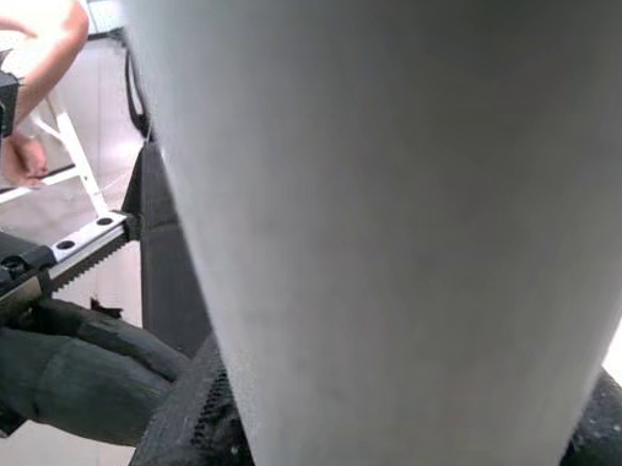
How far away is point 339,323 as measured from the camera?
5.3 centimetres

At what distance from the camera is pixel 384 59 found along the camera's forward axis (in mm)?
41

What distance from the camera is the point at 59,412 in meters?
0.156

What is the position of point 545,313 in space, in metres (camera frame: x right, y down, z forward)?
(0.024, 0.008, 0.050)

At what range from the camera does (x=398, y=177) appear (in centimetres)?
4.5

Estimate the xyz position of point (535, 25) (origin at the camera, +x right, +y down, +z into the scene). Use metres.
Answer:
(0.018, -0.017, 0.039)

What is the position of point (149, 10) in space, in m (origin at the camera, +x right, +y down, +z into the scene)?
(-0.014, -0.020, 0.045)

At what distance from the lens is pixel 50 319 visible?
176mm

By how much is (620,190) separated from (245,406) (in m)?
0.047

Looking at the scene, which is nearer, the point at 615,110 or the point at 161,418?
the point at 615,110

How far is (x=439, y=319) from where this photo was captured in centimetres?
5.0

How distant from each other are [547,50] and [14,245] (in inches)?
7.34

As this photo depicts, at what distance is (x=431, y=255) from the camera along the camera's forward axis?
4.7 cm

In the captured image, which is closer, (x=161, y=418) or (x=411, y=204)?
(x=411, y=204)

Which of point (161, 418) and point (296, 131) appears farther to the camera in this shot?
point (161, 418)

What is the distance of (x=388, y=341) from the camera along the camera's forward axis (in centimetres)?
5.2

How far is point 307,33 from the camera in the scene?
4.2 cm

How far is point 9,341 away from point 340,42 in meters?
0.164

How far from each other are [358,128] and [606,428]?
0.050 meters

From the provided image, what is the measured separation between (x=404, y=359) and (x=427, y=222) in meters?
0.016
